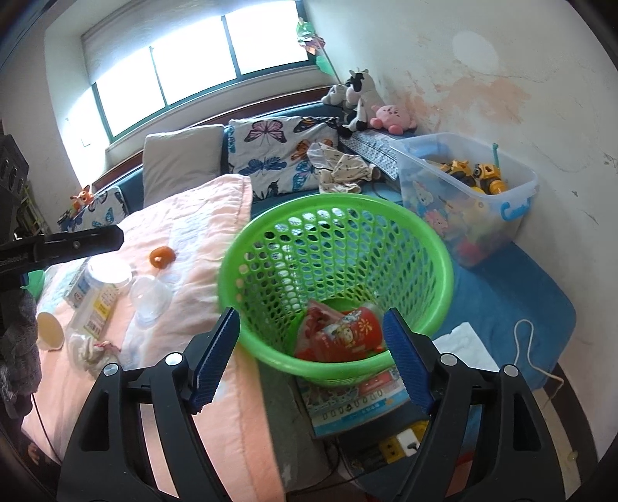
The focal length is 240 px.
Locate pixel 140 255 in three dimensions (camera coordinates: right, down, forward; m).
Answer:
(-0.332, 0.012, 0.377)

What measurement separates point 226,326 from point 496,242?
69.2 centimetres

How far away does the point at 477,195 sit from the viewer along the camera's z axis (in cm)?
39.2

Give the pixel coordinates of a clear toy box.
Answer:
(467, 192)

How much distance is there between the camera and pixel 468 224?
49.4cm

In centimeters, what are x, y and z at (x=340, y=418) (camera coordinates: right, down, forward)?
(5.0, 28.4, 32.4)

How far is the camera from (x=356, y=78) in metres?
0.944

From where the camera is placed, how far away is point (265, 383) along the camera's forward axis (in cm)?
20.4

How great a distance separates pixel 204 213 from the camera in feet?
1.436

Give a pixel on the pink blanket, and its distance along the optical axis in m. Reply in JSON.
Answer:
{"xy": [185, 231], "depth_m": 0.406}

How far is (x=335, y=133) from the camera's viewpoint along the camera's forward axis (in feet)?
3.773

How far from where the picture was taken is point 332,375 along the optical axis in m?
0.167

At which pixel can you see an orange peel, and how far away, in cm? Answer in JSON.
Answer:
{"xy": [162, 256], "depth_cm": 32.7}

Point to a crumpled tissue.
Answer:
[92, 351]

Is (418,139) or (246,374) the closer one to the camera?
(246,374)

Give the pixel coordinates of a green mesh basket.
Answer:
[425, 247]

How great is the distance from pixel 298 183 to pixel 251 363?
95.1 centimetres

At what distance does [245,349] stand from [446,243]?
1.987 feet

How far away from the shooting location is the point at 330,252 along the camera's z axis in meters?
0.406

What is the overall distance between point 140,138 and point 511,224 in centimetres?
238.6

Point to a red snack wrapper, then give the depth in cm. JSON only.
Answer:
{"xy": [340, 331], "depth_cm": 35.6}

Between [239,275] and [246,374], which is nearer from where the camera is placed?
[246,374]

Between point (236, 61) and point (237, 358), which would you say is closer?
point (237, 358)
